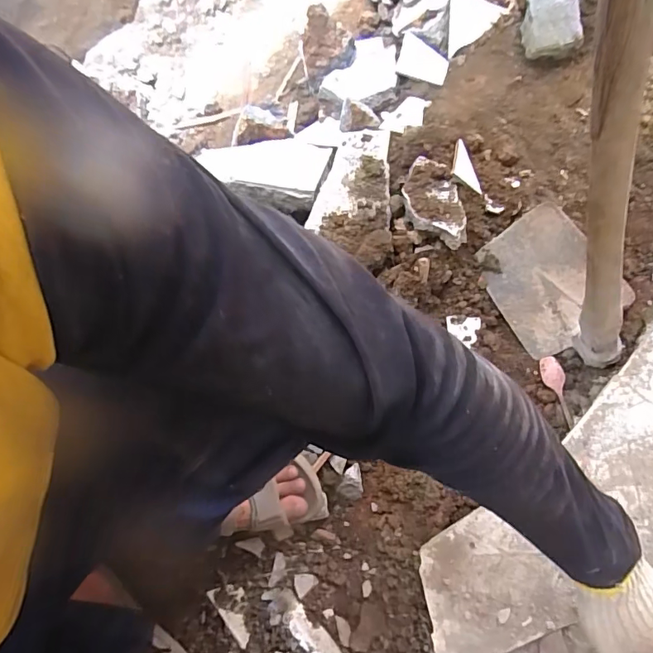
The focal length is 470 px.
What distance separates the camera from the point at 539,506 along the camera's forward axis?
298 mm

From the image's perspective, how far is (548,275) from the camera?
2.372 feet

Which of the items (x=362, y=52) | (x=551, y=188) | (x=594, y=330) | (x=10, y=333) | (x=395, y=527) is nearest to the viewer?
(x=10, y=333)

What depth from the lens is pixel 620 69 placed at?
0.964 ft

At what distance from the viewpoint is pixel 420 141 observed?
0.77 m

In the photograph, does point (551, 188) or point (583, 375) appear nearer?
point (583, 375)

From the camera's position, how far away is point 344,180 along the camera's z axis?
74.3 cm

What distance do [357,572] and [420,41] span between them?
934 mm

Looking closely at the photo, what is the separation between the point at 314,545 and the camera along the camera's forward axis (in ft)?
2.16

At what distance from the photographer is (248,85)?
0.99 meters

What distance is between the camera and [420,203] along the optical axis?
27.46 inches

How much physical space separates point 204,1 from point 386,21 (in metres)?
0.39

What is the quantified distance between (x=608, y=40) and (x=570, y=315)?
1.572 feet

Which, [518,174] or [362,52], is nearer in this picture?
[518,174]

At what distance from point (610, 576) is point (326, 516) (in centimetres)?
42.3

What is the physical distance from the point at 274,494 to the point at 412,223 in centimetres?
43.4

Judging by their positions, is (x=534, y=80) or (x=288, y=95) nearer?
(x=534, y=80)

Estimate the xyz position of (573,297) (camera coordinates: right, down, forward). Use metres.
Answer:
(0.379, -0.043, 0.697)

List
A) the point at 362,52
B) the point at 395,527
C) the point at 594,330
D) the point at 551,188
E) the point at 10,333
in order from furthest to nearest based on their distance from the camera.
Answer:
the point at 362,52, the point at 551,188, the point at 395,527, the point at 594,330, the point at 10,333

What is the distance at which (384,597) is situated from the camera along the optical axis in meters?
0.63

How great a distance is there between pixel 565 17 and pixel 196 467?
978 millimetres

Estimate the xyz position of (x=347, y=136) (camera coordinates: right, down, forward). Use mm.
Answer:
(41, -332, 856)

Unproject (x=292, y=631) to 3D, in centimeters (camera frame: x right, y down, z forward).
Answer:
(-4.4, 40.7, 61.3)
